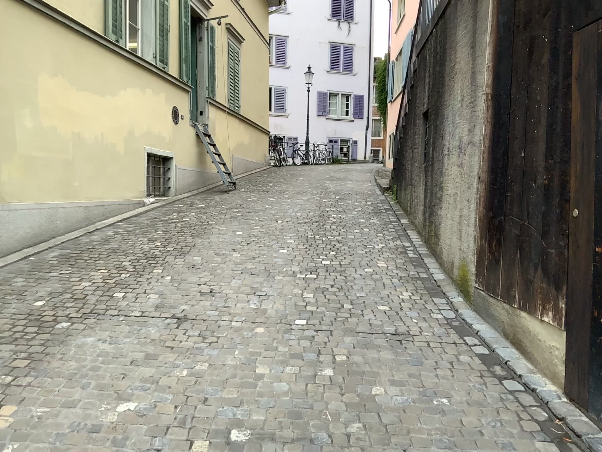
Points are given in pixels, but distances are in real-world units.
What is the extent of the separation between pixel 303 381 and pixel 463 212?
247 centimetres

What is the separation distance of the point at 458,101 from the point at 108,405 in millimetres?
4085

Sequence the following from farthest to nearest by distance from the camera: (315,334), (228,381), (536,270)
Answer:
1. (315,334)
2. (536,270)
3. (228,381)

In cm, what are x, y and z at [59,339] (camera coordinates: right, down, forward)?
(-165, 78, 349)

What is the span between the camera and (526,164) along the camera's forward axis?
11.2 feet

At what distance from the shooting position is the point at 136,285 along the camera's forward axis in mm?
4688

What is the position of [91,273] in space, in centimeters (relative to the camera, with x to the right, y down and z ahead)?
(-201, 46, 492)

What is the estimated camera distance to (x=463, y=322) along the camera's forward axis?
423cm

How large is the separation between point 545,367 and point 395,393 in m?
1.00

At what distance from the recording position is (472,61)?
4512mm

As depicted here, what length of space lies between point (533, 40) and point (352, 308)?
8.11 feet

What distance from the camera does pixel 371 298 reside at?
15.2 ft

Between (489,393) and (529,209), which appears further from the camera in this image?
(529,209)

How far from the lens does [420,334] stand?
391 centimetres

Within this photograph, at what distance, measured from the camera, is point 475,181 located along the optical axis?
433 cm

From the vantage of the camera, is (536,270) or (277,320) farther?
(277,320)

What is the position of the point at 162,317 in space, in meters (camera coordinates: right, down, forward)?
(-1.06, 0.73, 3.97)

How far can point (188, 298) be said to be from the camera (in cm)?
440

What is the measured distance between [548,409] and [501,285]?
1112 millimetres

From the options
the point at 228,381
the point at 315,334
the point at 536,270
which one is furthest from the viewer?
the point at 315,334

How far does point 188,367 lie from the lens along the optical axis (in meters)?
3.19

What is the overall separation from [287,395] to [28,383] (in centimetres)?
148
